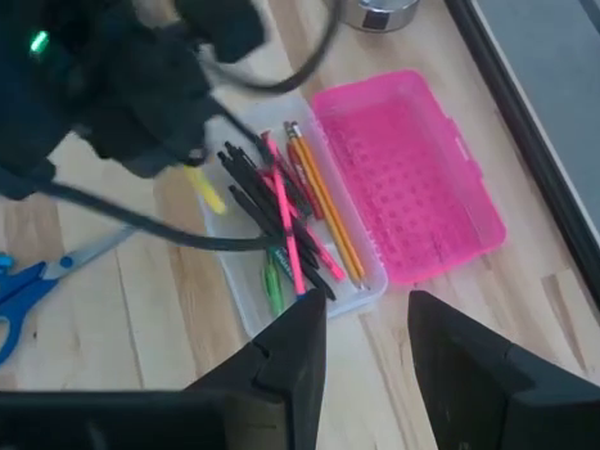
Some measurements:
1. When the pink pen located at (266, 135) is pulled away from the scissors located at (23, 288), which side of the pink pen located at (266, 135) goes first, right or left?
right
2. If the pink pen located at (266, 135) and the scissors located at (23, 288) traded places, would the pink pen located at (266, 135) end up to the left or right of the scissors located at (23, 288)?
left
